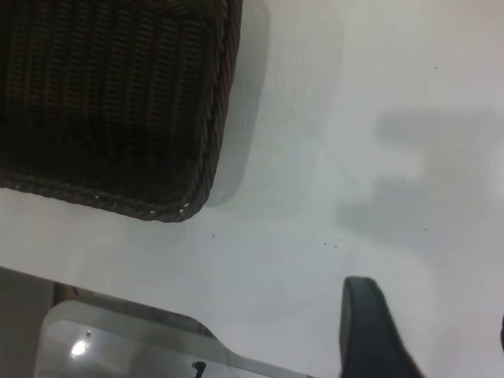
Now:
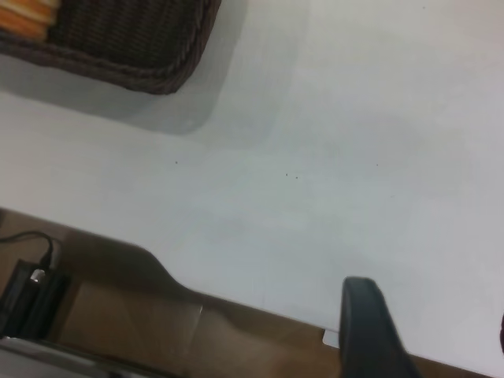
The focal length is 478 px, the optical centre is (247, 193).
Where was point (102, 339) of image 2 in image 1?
hidden
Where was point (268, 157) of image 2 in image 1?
[304, 226]
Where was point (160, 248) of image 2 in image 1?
[210, 319]
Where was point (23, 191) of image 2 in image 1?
[84, 268]
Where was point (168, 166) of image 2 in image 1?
[206, 239]
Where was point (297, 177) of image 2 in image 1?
[336, 246]
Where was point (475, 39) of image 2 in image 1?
out of view
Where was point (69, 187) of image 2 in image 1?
[122, 264]
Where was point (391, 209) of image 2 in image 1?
[439, 278]
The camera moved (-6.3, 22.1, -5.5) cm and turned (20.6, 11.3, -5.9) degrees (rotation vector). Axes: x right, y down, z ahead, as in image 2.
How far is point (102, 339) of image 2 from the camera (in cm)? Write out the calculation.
Match in image 1: hidden, so can't triangulate
Depth ≈ 138.2 cm
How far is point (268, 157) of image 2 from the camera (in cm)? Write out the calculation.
Match in image 1: (304, 226)
Lens distortion: small
Corrected for the turn = (304, 226) rotated by (-20.6, -11.3, 5.9) degrees = (196, 413)
Disparity in y = 413 − 157 = 256 px
Pixels from centre = 413 − 193 = 220 px
Depth = (focal length × move down − pixels from centre × move ahead) / disparity = (478 × 22.1 − 220 × (-5.5)) / 256 = (10563.8 − (-1210)) / 256 = 11773.8 / 256 = 46.0 cm
